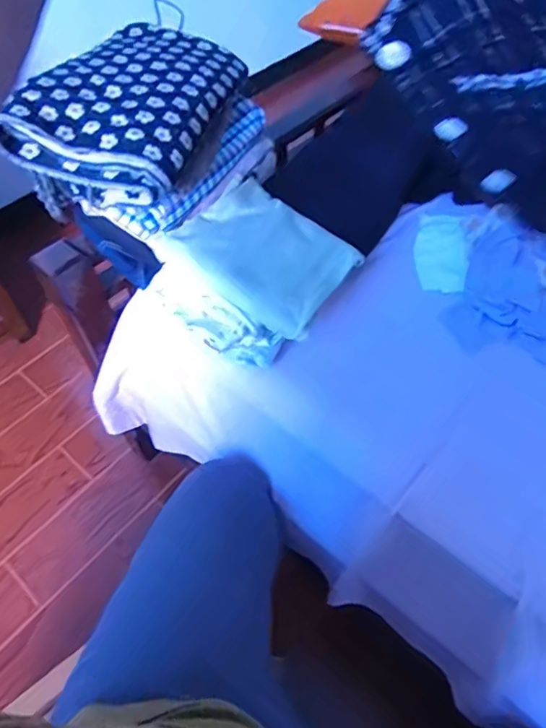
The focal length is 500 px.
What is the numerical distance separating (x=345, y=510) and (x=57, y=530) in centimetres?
80.6

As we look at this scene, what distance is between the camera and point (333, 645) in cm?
82.7

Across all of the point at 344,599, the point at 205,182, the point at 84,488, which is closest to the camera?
the point at 205,182

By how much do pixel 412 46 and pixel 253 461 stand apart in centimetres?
51.8

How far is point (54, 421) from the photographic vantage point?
1.319m

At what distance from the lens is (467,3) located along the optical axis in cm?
30.1

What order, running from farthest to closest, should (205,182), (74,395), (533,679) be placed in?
(74,395) > (205,182) > (533,679)

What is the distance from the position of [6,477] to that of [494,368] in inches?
44.91

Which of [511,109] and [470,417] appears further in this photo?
[470,417]

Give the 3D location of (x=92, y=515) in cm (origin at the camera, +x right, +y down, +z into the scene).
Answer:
(-42.2, 35.4, 115.9)

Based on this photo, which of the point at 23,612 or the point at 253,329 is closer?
the point at 253,329

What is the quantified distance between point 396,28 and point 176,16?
1866 mm

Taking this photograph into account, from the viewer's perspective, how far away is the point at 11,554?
3.650 feet

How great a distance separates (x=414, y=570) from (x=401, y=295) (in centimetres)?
37.4

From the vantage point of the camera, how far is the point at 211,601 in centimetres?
61.5

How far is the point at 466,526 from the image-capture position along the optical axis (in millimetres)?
566

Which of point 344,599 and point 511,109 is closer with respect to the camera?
point 511,109

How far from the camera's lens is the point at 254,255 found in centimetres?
62.7

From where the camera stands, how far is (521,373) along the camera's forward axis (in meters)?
0.655

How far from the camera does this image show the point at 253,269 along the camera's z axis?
2.036ft

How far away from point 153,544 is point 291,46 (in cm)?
240.3

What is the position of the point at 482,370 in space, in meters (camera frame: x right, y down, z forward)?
(0.281, 0.008, 0.663)

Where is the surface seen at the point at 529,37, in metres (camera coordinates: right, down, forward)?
(0.147, -0.187, 0.284)
